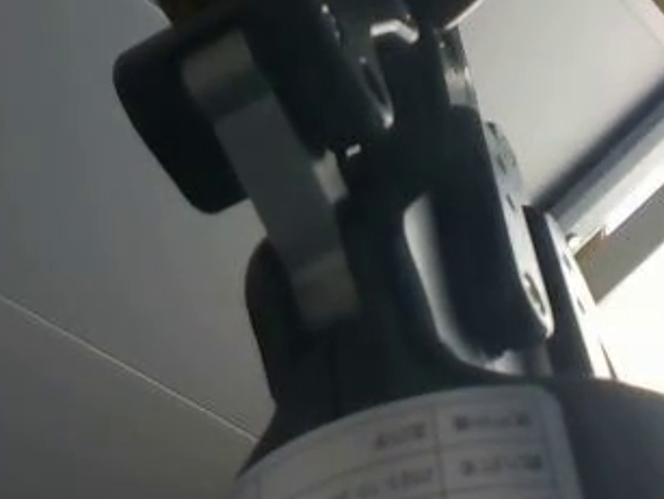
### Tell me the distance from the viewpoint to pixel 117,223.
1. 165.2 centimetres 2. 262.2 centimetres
1

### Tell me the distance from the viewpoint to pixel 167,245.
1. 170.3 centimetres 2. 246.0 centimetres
1

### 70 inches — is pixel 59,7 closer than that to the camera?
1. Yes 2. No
1

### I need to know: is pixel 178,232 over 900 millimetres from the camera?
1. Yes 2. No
1

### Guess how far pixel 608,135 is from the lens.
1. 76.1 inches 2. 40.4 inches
1

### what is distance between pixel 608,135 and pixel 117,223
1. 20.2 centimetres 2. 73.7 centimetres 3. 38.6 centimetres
2

